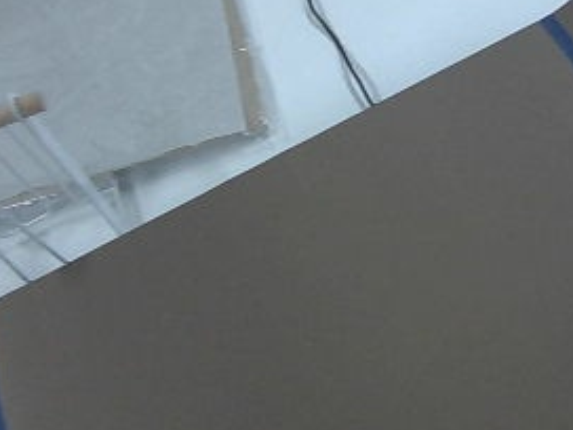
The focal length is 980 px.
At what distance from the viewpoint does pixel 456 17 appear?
77.3cm

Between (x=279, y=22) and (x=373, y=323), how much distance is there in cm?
35.0

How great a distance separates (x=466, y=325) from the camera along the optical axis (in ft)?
1.764

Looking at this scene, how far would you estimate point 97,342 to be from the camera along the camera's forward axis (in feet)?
1.951

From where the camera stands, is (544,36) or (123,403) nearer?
(123,403)

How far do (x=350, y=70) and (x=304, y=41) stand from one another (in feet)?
0.174

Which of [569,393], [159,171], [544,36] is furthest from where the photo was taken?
[159,171]

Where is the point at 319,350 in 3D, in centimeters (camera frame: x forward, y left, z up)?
(55.5, -1.9, -7.5)

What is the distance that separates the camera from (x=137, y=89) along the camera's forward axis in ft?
2.635

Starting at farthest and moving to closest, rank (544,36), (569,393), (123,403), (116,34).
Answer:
(116,34) > (544,36) > (123,403) > (569,393)

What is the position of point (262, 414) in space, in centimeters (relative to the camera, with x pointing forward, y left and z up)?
(54.7, 1.2, -10.7)

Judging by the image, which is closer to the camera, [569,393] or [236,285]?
[569,393]

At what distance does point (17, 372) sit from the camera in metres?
0.600

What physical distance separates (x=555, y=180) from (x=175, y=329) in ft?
0.778

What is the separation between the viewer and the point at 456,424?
1.689 ft

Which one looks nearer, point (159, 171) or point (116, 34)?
point (159, 171)

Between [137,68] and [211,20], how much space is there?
0.072 meters

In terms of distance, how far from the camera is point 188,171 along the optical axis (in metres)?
0.759

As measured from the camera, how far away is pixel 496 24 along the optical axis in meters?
0.758

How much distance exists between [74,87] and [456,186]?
1.227 feet

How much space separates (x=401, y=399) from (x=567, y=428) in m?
0.088

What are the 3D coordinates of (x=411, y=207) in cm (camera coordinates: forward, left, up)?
(58.1, -7.4, 0.4)

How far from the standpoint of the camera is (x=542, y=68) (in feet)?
1.979
